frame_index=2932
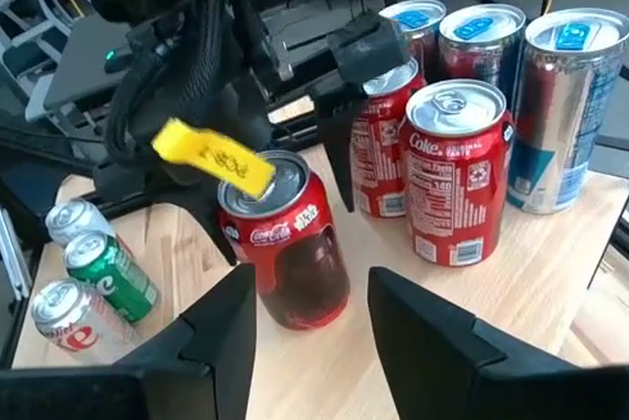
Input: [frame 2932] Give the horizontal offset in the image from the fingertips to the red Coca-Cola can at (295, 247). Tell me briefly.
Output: Best guess: 4 mm left.
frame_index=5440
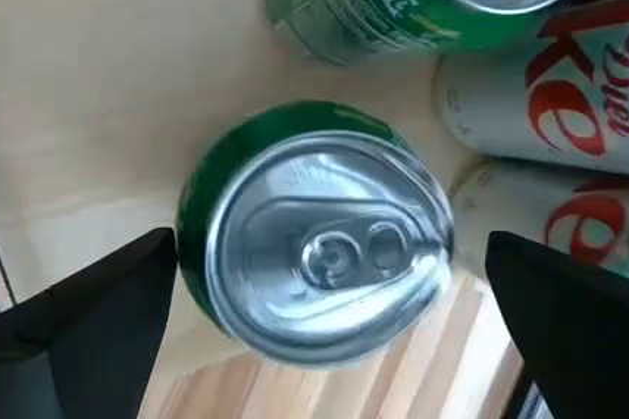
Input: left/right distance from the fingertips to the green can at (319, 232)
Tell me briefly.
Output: Estimate: 6 mm left.
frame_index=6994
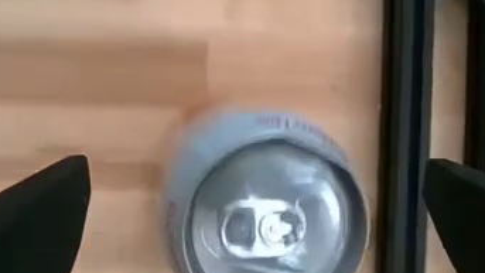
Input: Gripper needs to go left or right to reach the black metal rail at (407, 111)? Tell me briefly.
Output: right
